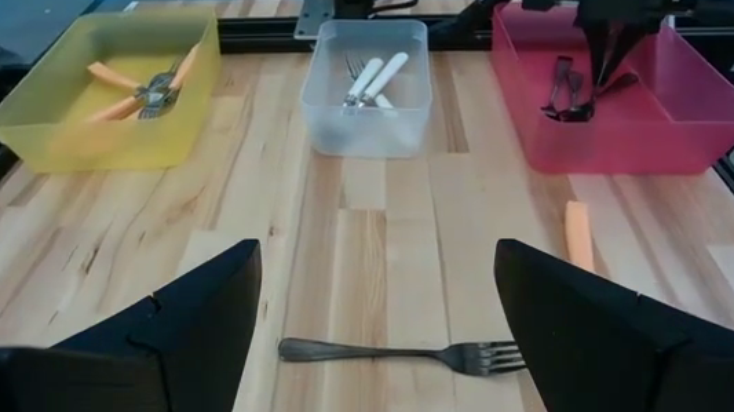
[request] The fork at (x=481, y=358): how do the jaws need to move on all three axes to get there?
[reply] I'd say 8.9 centimetres to the right, 16.6 centimetres down and 15.2 centimetres forward.
